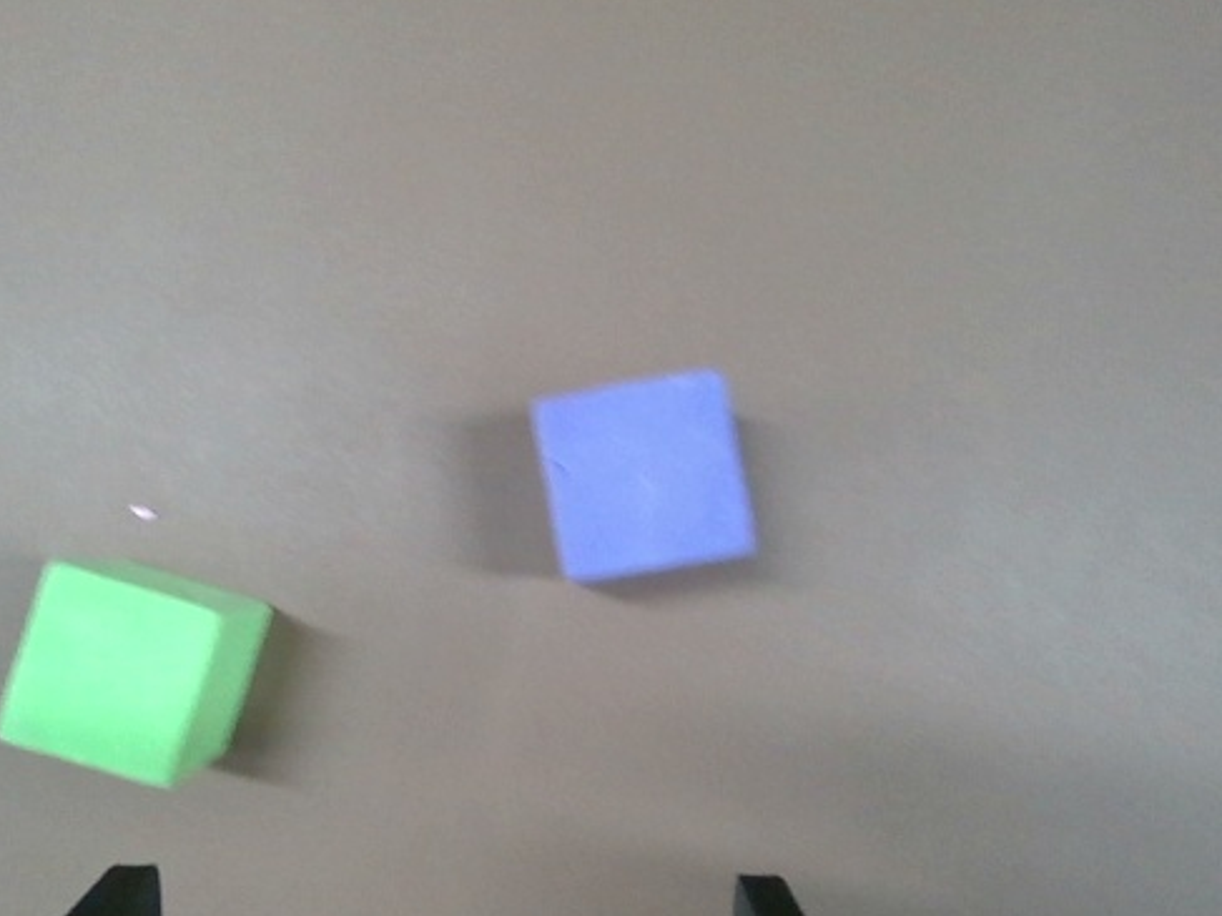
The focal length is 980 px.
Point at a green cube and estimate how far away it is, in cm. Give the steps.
Position in the image: (136, 658)
Endpoints: (22, 639), (241, 704)
Apparent size = √((241 − 22)² + (704 − 639)²) = 228 px
Physical size ≈ 7.7 cm
Depth = focal length × physical size ÷ apparent size = 980 × 7.7 ÷ 228 = 33.1 cm
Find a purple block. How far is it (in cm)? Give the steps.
Position in the image: (638, 455)
Endpoints: (549, 495), (741, 459)
Apparent size = √((741 − 549)² + (495 − 459)²) = 195 px
Physical size ≈ 6.1 cm
Depth = focal length × physical size ÷ apparent size = 980 × 6.1 ÷ 195 = 30.7 cm
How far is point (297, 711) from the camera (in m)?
0.365
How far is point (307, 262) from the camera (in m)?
0.367
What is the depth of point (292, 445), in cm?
36.7
